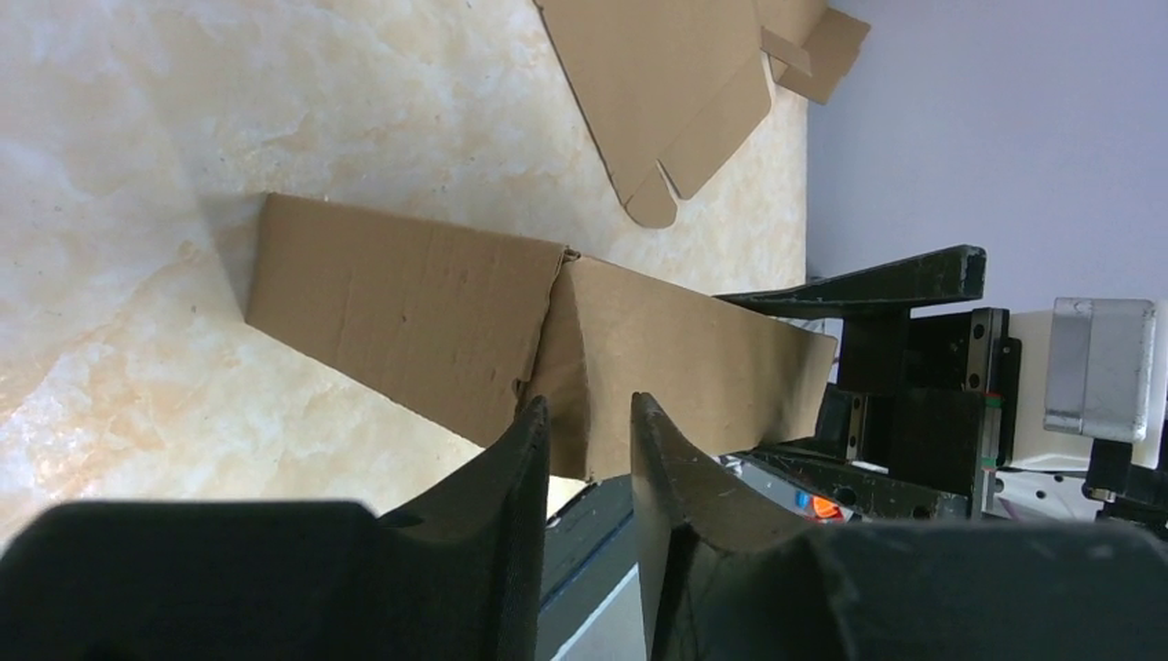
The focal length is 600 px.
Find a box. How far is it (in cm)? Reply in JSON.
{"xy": [473, 320], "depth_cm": 15.9}
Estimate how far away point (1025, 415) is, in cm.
21.9
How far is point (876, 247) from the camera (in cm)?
82.2
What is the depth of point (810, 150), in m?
0.824
